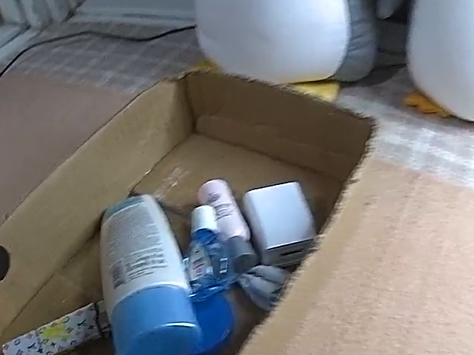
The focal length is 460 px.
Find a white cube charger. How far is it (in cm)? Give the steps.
Position in the image: (278, 217)
Endpoints: (252, 235), (313, 215)
Size in the image = sqrt((313 - 252)^2 + (235 - 215)^2) = 64 px
True size: about 3.9 cm
Depth = focal length * true size / size in the image = 460 * 3.9 / 64 = 28.0 cm
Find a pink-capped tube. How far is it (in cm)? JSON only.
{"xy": [220, 200], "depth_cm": 28.8}
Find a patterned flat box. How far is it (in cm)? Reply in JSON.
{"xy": [51, 341], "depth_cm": 25.2}
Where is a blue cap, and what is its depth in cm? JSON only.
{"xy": [157, 330], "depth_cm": 20.8}
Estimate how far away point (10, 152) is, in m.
0.407
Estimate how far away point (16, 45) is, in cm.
58.2
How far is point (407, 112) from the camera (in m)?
0.381
